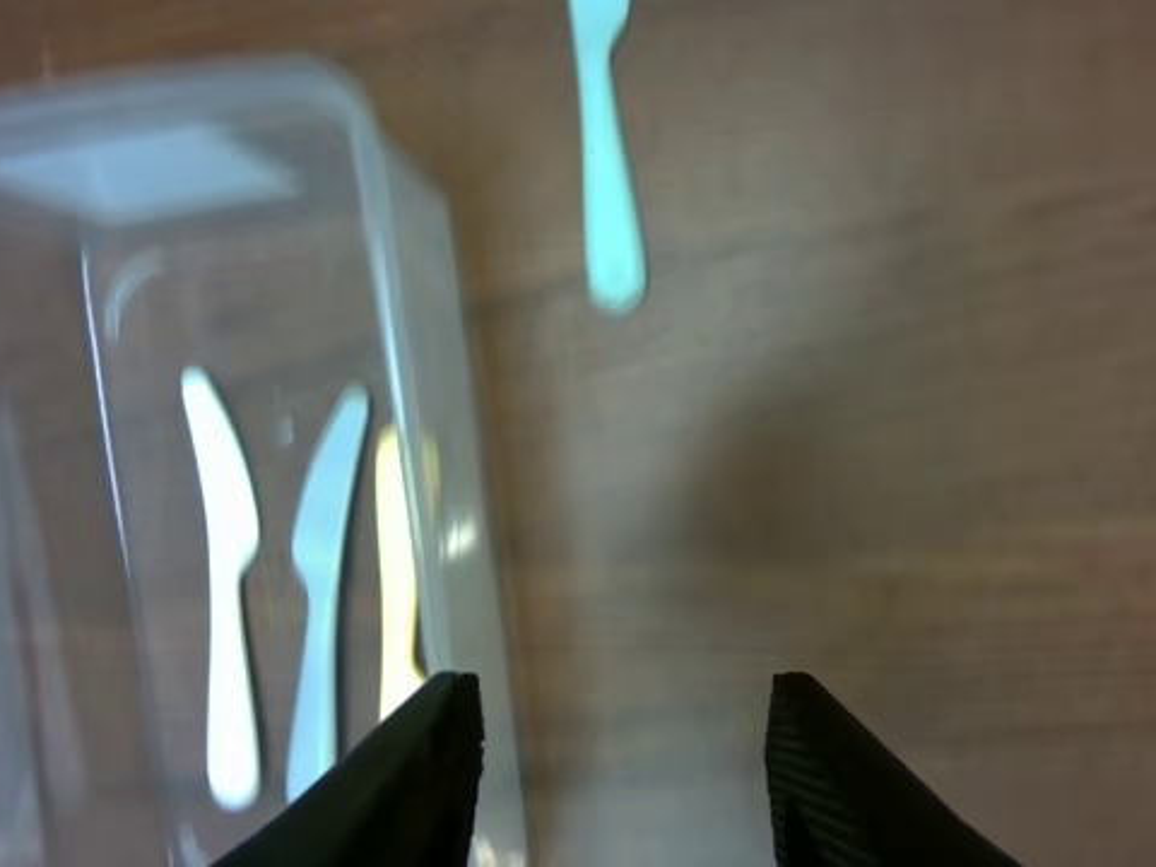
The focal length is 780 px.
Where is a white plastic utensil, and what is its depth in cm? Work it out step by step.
Location: (217, 453)
Edge pixels: (215, 394), (244, 807)
Apparent size = sqrt((244 - 215)^2 + (807 - 394)^2) = 414 px
True size: about 17.3 cm
Depth = focal length * true size / apparent size = 780 * 17.3 / 414 = 32.6 cm
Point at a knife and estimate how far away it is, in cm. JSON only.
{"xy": [319, 531], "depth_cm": 30.6}
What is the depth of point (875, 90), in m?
0.27
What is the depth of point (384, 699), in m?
0.31
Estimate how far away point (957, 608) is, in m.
0.28
